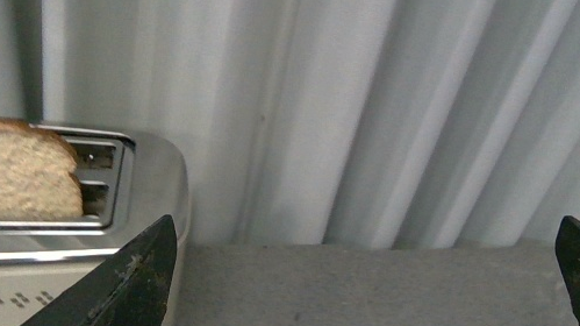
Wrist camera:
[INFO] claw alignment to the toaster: Left by 19.4cm; down by 14.1cm
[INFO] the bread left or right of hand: Left
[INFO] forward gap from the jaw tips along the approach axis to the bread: 17.2cm
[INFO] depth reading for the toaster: 27.3cm
